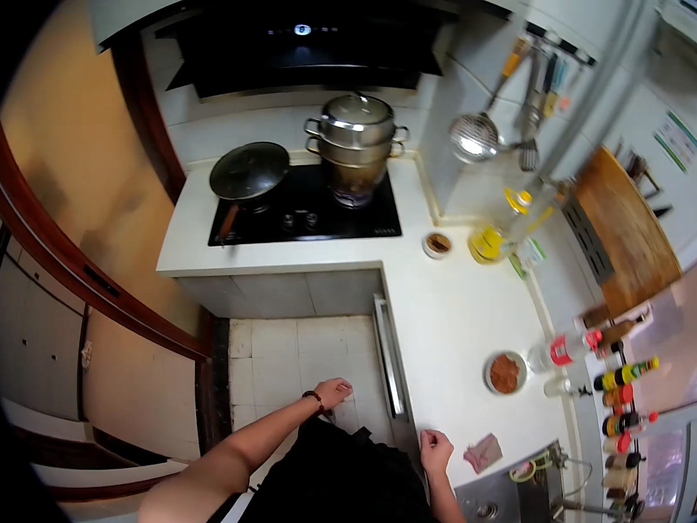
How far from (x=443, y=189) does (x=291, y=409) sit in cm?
92.0

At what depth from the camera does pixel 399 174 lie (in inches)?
44.95

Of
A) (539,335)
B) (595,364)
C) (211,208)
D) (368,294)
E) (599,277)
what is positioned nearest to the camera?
(599,277)

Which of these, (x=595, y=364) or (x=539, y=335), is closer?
(x=595, y=364)

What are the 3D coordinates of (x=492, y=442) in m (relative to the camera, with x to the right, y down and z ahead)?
(0.428, 0.581, 0.613)

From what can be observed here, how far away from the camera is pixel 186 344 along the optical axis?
4.164 ft

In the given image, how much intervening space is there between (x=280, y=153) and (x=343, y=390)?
846 mm

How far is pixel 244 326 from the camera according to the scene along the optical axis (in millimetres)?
1589

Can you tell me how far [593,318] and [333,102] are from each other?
118.0 cm

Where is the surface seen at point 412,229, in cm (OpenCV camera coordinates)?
(24.7, -12.3, 100.9)

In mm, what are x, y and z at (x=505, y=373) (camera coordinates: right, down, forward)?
(484, 362, 687)

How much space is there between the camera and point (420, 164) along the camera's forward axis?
1.173 meters

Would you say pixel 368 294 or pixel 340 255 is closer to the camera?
pixel 340 255

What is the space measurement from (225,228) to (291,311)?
748 millimetres

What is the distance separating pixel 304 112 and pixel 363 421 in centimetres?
157.7

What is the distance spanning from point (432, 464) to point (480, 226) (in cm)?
85.1

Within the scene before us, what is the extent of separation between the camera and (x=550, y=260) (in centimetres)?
77.3

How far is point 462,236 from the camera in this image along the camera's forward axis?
964 millimetres

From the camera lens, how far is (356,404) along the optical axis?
53.77 inches

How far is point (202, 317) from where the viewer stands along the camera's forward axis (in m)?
1.373

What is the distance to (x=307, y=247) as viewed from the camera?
96.8 cm

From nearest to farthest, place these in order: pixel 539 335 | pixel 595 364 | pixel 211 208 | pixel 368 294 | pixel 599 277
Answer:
pixel 599 277 → pixel 595 364 → pixel 539 335 → pixel 211 208 → pixel 368 294

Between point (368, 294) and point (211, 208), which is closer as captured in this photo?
point (211, 208)
